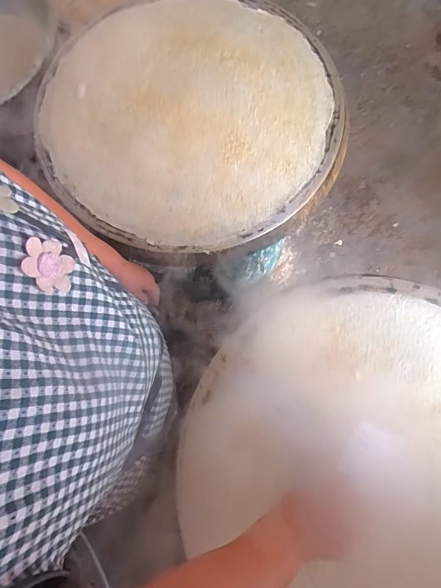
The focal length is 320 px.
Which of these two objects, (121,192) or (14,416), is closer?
(14,416)

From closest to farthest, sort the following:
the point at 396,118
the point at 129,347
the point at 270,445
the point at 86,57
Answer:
the point at 129,347, the point at 270,445, the point at 86,57, the point at 396,118

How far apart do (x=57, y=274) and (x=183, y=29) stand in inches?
28.39

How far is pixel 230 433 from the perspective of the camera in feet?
1.667

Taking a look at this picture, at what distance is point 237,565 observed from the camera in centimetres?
29.0

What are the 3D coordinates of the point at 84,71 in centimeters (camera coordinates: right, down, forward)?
(-28.0, -45.9, 68.8)

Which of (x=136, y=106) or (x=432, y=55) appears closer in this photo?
(x=136, y=106)

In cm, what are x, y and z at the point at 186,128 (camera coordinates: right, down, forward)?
(-6.5, -32.3, 64.6)

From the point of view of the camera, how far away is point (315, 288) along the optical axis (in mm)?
556

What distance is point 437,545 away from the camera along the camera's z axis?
0.460 meters

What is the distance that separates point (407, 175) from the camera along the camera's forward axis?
4.696 ft

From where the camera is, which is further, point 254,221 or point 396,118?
point 396,118

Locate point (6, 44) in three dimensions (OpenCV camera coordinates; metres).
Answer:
(-0.646, -0.752, 1.015)

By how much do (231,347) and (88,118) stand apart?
0.559 meters

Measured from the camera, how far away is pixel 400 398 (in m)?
0.488

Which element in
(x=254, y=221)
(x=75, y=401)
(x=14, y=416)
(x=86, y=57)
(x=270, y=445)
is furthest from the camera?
(x=86, y=57)

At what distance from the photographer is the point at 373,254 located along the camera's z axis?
135.4 centimetres

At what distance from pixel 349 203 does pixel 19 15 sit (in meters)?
1.295

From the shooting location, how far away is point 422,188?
1.421m

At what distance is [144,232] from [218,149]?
0.717ft

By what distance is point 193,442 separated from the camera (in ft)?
1.703

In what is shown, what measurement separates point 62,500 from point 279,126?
2.238ft

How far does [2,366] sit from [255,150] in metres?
0.587
